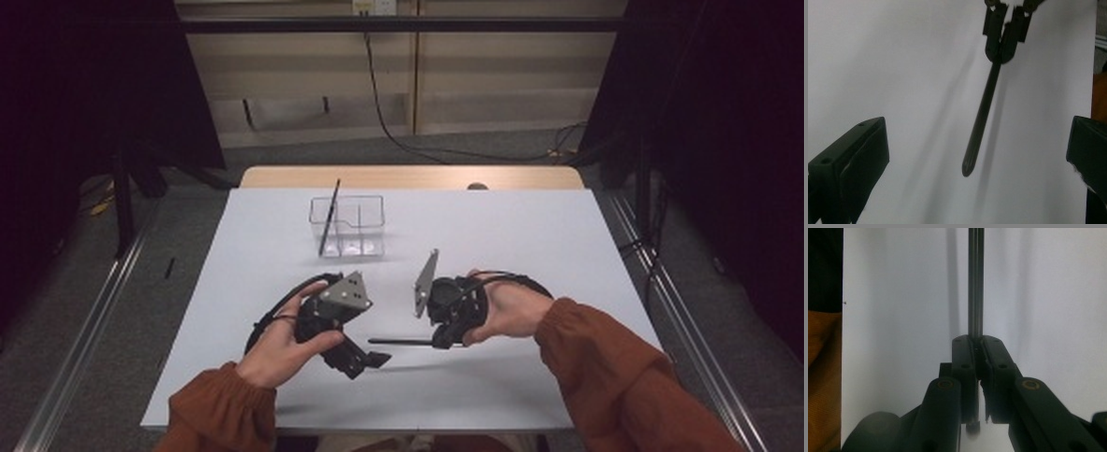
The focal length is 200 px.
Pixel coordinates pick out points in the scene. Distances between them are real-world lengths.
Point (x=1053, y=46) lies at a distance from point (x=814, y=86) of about 0.276 m.
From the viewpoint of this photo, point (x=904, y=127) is 0.193 m away.
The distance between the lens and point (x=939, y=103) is 0.206 m.
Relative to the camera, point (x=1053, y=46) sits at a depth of 0.248 m.
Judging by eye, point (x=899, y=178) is 0.172 m from the camera.
